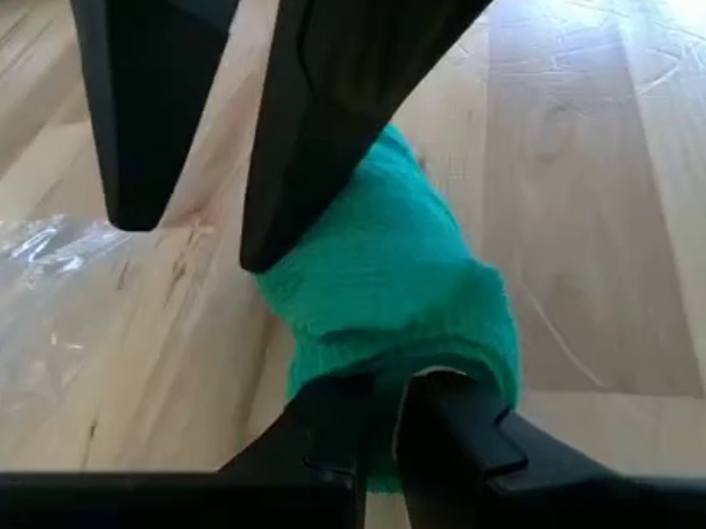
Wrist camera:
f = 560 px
Looking through the camera, point (129, 365) is about 6.1in away.
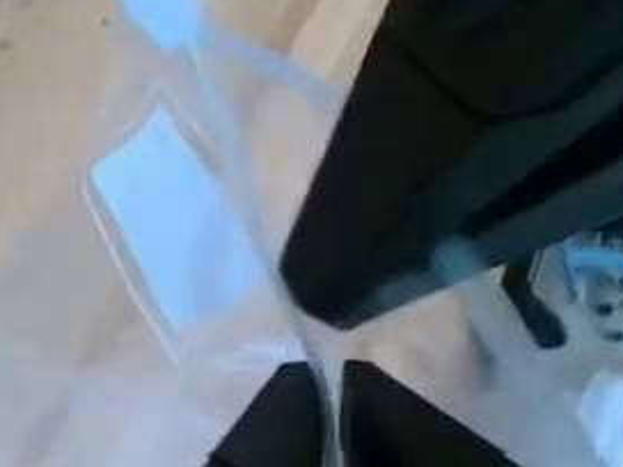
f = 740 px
Looking through the camera, point (434, 156) is about 3.6in away.
